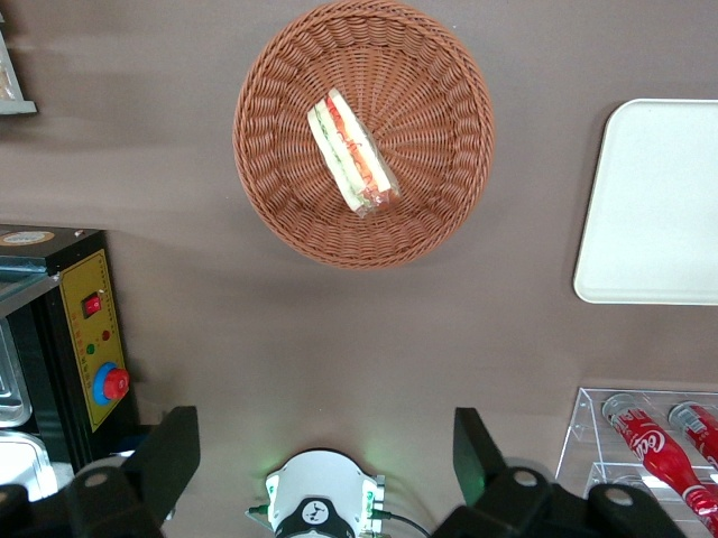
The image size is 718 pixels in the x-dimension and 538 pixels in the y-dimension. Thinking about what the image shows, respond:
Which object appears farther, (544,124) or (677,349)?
(677,349)

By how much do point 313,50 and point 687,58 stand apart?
426 mm

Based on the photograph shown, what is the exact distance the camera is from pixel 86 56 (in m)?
0.508

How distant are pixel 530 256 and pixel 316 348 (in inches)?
13.01

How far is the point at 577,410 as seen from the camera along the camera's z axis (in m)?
0.678

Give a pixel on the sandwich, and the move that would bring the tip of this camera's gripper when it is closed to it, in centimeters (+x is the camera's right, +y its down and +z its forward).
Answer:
[353, 152], offset (0.4, -17.9, 28.8)

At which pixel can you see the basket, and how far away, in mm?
(449,191), 529 mm

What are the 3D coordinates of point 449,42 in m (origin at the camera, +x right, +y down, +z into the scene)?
(0.090, -0.239, 0.444)

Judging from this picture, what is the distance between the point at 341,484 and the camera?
2.194ft

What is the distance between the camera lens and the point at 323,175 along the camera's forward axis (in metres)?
0.543

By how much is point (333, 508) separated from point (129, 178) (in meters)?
0.535

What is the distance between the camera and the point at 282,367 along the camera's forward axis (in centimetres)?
66.5

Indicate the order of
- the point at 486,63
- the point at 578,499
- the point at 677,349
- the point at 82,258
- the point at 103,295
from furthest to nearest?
1. the point at 677,349
2. the point at 103,295
3. the point at 82,258
4. the point at 486,63
5. the point at 578,499

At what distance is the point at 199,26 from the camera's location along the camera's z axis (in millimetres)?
494

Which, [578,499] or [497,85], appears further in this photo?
[497,85]

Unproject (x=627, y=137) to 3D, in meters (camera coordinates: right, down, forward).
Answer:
(0.325, -0.168, 0.528)

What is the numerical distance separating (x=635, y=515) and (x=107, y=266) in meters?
0.654

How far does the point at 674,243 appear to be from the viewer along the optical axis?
57.8 centimetres

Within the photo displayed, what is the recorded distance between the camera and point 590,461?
2.351ft
